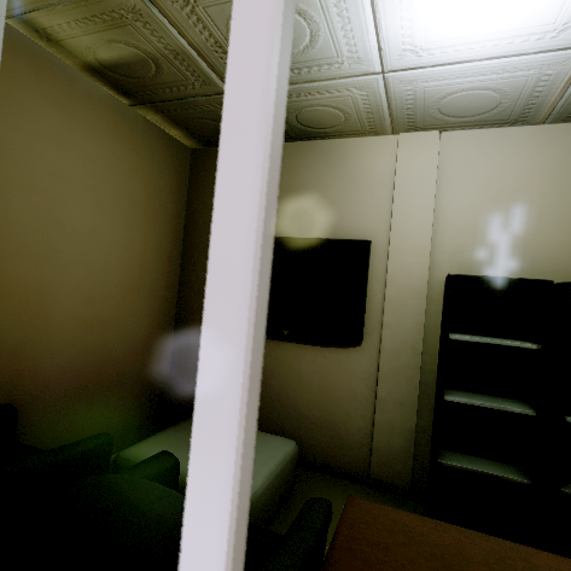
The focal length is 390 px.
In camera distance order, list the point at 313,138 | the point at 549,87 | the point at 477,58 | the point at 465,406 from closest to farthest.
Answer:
the point at 477,58 < the point at 549,87 < the point at 465,406 < the point at 313,138

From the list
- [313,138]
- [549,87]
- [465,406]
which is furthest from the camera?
[313,138]

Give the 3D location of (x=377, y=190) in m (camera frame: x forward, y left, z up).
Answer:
(3.20, -0.73, 0.77)

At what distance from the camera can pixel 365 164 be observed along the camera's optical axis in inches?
128

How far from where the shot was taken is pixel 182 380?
3.69 meters

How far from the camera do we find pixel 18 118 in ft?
6.91

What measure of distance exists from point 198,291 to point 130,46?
2.10 metres

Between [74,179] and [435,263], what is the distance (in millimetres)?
2673

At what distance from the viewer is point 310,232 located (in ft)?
11.0

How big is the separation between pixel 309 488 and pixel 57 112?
3161 millimetres

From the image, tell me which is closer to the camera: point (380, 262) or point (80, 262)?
point (80, 262)

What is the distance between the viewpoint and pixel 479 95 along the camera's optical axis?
2.53m

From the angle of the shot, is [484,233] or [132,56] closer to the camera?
[132,56]

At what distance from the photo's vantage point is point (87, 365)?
274cm

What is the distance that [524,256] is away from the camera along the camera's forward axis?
2.86 meters

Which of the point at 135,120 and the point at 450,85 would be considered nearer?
the point at 450,85

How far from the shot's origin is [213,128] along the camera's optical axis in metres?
3.26

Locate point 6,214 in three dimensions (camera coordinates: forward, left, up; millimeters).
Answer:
(2084, 1600, 407)

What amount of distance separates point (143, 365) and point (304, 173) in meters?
2.22

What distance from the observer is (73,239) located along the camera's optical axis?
8.30 feet

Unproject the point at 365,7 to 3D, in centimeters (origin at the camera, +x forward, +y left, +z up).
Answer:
(181, -36, 128)

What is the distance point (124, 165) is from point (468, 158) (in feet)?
8.62

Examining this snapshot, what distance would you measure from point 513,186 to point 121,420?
3524mm
